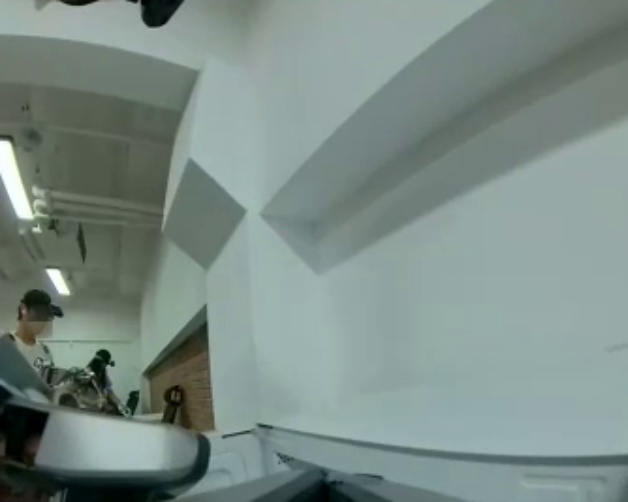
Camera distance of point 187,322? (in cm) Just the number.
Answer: 140.8
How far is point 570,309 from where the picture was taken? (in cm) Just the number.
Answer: 28.4
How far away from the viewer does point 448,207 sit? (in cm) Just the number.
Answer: 46.9
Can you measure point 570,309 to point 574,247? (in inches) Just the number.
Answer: 3.2
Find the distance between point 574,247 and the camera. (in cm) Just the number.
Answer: 29.9
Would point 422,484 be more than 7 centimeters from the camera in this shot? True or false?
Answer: true
